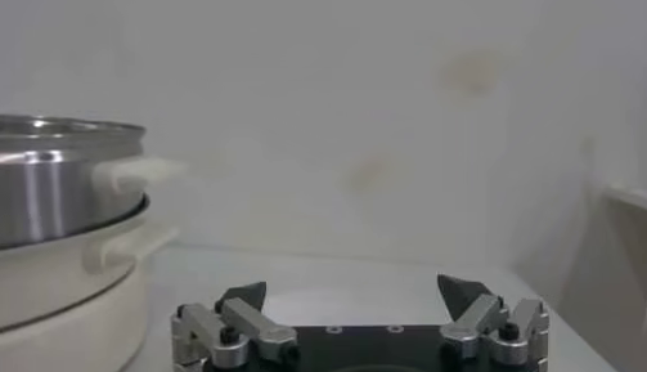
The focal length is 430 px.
Depth to the steamer near (25, 188), please.
1) 6.4in
2) 11.3in
Answer:
2)
depth of point (535, 210)
1) 27.5in
2) 14.9in
Answer:
1)
How much distance separates the camera from point (135, 46)?
1) 11.2in
2) 7.1in
3) 28.3in
4) 17.8in
Answer:
3)
What is the depth value of point (381, 323)?
1) 19.0in
2) 30.7in
Answer:
1)
Which has more distance from the camera: point (304, 323) or point (435, 213)?
1) point (435, 213)
2) point (304, 323)
Answer:
1)
